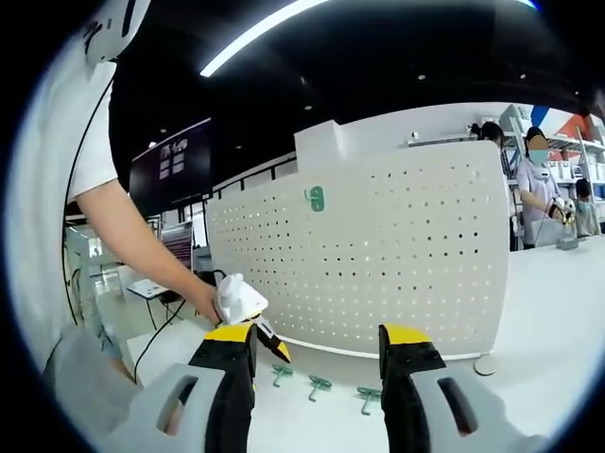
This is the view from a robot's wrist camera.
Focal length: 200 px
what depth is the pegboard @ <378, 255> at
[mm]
309 mm
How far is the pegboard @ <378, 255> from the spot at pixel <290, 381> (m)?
0.273 m
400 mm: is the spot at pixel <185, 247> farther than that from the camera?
Yep
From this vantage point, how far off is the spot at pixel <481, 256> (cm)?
22.3 cm
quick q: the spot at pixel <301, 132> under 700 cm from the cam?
Yep
